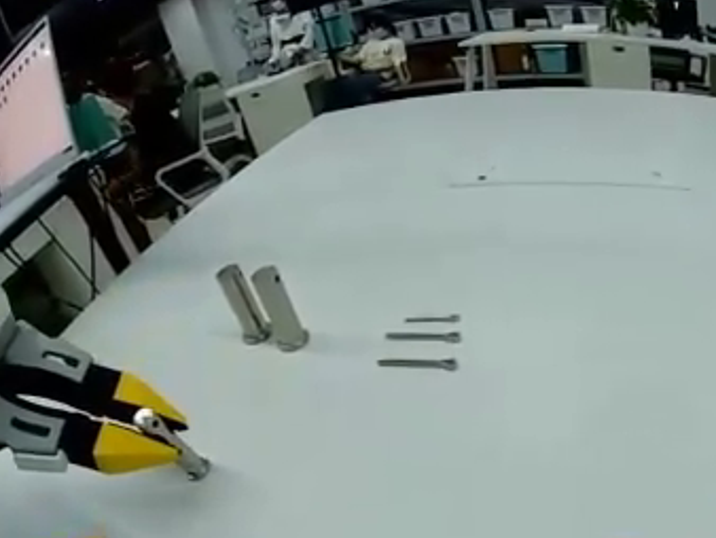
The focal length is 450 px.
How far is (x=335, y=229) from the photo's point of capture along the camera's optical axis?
0.499 meters

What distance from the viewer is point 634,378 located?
0.228 m

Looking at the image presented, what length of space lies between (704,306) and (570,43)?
5.050 metres

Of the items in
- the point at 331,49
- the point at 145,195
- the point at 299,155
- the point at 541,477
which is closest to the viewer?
the point at 541,477

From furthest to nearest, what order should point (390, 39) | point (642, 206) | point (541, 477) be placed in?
point (390, 39)
point (642, 206)
point (541, 477)

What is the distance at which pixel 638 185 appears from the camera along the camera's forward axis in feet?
1.435

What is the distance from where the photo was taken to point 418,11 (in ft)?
16.060

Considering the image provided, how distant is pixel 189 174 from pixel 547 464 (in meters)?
2.375

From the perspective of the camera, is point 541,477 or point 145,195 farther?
point 145,195

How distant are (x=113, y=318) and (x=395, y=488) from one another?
1.348 ft

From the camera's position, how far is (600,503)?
0.171 metres

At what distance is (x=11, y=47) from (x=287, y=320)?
69.5 centimetres

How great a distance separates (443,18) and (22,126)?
17.553 ft

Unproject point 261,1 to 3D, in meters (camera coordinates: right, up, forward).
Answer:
(-1.168, 3.595, 5.068)

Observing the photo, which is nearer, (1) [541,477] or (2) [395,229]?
(1) [541,477]

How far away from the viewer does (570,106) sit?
0.764m

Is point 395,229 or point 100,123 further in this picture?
point 100,123

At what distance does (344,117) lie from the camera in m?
1.048

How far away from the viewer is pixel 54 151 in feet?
1.832

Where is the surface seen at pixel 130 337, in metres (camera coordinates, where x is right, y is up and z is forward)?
(-0.238, -0.064, 0.424)

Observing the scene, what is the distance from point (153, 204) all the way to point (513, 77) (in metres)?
4.169

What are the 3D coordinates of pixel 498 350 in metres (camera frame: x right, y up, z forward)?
(0.092, -0.050, 0.278)

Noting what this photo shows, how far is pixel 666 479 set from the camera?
0.168 m
